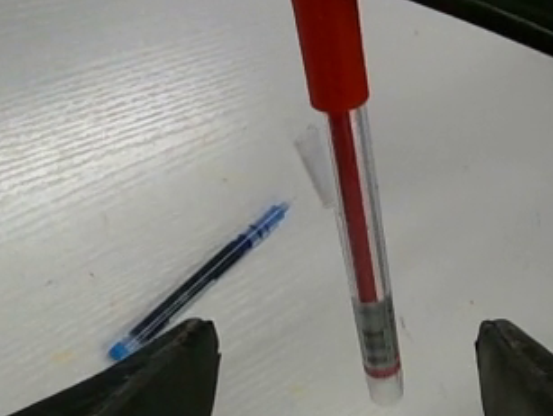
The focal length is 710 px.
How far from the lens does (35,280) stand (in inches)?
12.37

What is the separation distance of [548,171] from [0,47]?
1.119 ft

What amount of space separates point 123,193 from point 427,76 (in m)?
0.213

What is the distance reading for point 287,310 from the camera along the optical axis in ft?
1.177

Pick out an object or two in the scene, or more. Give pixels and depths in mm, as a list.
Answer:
- blue pen (202,281): 342 mm
- red pen (352,200): 133 mm

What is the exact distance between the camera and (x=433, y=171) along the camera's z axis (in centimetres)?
42.7

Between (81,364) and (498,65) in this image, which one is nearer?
(81,364)

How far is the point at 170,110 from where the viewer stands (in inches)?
14.37

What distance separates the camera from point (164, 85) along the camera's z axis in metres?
0.368

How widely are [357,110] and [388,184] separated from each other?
0.292 metres

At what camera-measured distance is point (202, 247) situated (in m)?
0.351

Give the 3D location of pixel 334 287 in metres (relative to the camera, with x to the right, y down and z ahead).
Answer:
(0.031, 0.042, 0.374)

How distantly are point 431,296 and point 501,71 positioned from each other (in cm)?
18.0

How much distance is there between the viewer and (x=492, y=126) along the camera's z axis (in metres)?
0.462

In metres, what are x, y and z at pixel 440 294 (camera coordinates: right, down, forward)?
(0.096, 0.050, 0.403)

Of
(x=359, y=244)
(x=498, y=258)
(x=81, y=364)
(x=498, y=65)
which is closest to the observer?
(x=359, y=244)

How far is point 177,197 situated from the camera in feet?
1.156

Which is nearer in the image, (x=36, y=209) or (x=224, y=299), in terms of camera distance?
(x=36, y=209)
